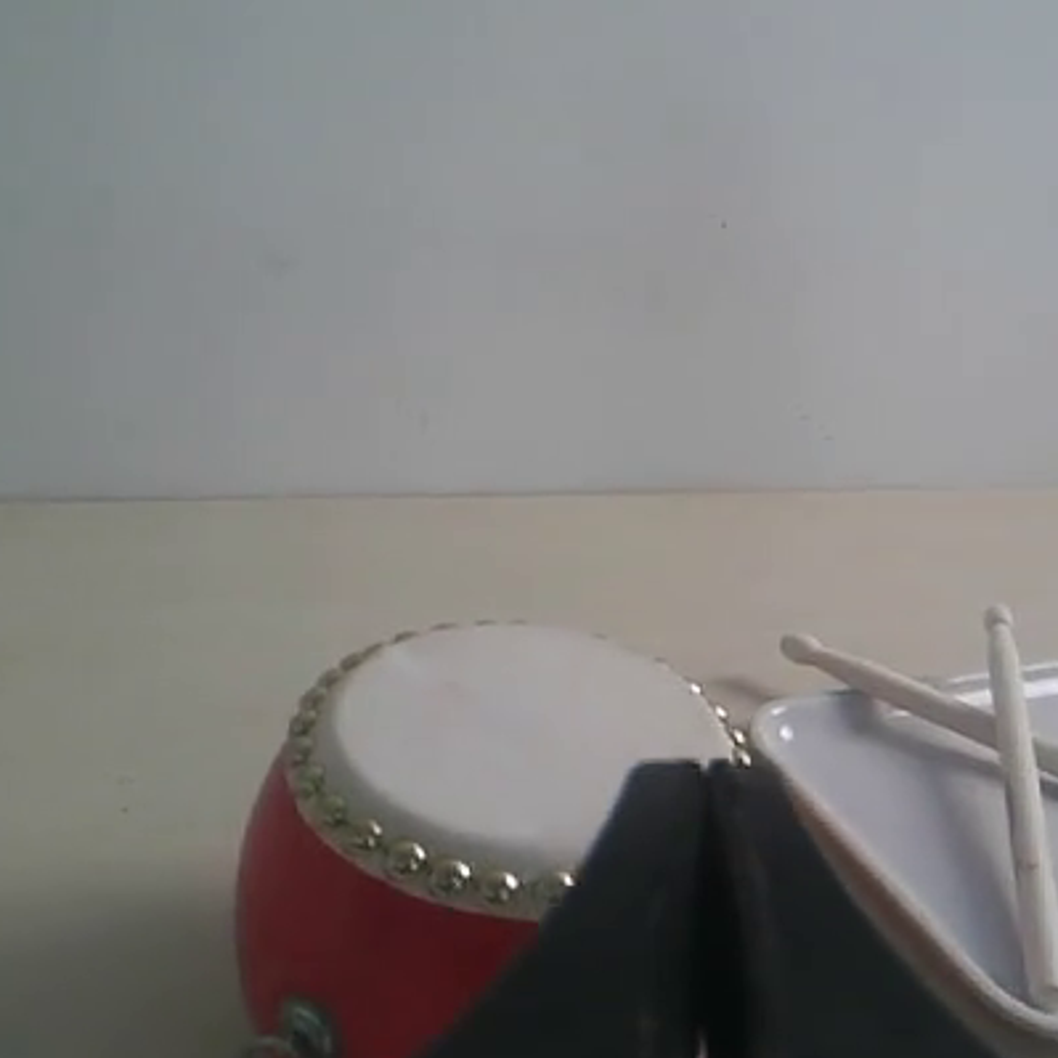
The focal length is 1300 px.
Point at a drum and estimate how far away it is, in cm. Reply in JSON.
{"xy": [438, 791], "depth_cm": 31.0}
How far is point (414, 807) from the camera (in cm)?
30.4
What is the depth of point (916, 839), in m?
0.51
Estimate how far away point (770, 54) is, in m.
0.69
